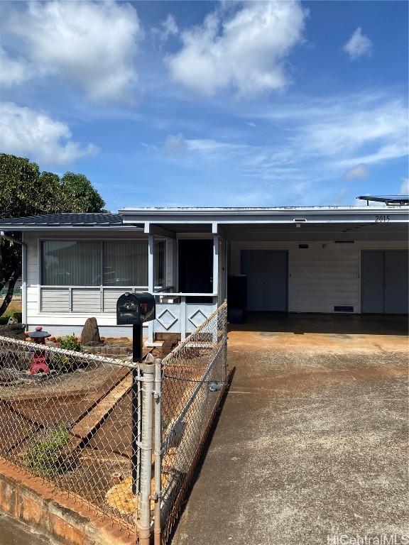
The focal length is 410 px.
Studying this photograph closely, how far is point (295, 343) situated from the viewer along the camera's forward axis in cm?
859

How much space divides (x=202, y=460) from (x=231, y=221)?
5.22 meters

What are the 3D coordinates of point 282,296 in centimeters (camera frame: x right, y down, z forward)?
(254, 78, 1323)

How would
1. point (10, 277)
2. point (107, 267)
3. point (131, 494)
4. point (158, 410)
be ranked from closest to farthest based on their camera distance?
point (158, 410)
point (131, 494)
point (107, 267)
point (10, 277)

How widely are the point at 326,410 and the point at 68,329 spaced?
7070 mm

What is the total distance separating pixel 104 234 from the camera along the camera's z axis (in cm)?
990

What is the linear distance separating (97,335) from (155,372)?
6.75m

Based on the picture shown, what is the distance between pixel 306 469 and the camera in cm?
342

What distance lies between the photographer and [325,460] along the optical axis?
3557mm

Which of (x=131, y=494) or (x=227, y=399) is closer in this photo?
(x=131, y=494)

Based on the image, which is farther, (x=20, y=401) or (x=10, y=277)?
(x=10, y=277)

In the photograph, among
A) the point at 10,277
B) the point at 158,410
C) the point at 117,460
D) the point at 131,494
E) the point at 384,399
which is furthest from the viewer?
the point at 10,277

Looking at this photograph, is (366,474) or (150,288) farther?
(150,288)

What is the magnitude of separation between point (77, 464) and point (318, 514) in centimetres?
204

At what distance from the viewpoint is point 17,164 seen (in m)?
15.3

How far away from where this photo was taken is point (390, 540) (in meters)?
2.54

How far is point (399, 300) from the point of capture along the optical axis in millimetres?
12961

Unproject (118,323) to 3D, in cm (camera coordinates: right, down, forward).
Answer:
(-60, 35, 280)

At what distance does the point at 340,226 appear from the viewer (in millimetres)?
9070

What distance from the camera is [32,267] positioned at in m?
10.2

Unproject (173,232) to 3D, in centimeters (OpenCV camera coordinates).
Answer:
(-79, -103, 1042)

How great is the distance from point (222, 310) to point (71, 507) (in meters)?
3.55

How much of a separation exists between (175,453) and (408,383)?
4.05 meters
